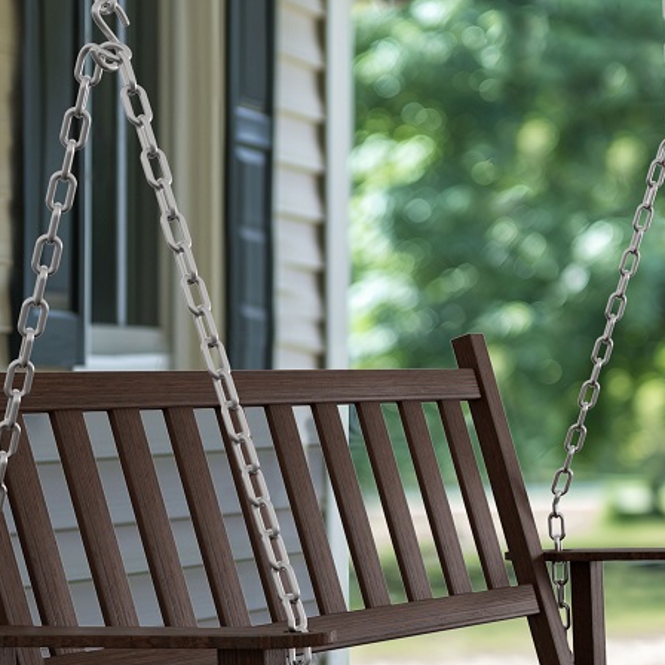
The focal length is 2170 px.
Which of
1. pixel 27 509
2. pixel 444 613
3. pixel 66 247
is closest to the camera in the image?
pixel 27 509

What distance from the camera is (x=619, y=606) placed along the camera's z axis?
13755 millimetres

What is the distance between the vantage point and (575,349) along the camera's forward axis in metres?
13.8

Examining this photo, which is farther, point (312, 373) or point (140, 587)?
point (140, 587)

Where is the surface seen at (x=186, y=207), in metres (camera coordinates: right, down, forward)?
(-0.34, -0.29, 5.01)

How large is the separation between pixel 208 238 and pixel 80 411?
1.88 m

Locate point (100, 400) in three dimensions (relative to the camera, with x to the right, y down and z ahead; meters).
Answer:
(-0.34, 0.10, 3.18)

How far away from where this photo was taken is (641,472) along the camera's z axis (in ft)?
65.4

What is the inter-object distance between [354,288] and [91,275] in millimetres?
9805

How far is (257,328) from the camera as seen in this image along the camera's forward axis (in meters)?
5.11

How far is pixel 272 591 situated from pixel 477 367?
83cm

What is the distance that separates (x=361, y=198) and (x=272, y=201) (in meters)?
9.50

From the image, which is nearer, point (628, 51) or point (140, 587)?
point (140, 587)

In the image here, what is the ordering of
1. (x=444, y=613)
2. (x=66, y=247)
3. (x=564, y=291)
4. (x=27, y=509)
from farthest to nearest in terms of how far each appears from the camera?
(x=564, y=291) → (x=66, y=247) → (x=444, y=613) → (x=27, y=509)

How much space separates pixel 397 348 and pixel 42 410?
1147 cm

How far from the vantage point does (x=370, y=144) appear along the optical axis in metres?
14.5

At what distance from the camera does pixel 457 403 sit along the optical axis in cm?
397

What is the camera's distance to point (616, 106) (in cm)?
1390

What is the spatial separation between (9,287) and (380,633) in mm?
1222

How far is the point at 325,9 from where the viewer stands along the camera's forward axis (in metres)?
5.56

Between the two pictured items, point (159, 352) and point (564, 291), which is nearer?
point (159, 352)

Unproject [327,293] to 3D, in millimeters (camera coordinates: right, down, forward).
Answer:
(-13, -101, 5582)

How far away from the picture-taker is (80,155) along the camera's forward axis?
4.52 m
